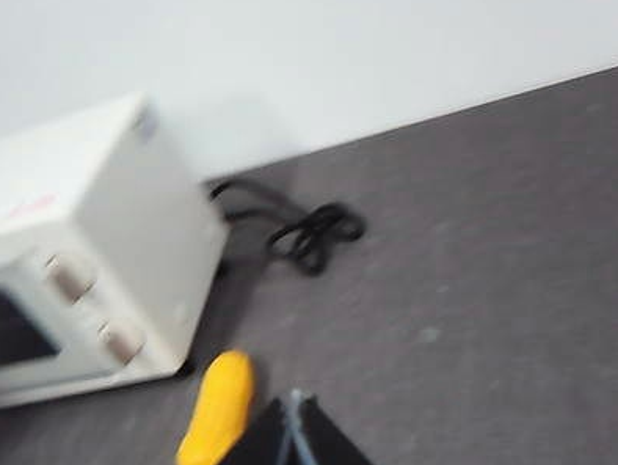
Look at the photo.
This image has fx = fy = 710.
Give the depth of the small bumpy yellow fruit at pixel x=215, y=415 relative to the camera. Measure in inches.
20.9 inches
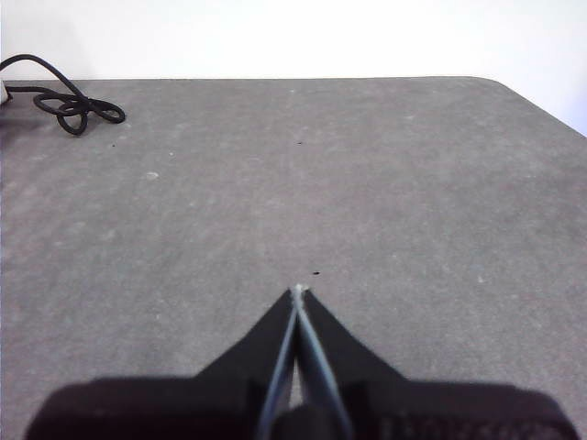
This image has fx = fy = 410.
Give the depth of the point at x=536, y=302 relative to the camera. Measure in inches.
11.5 inches
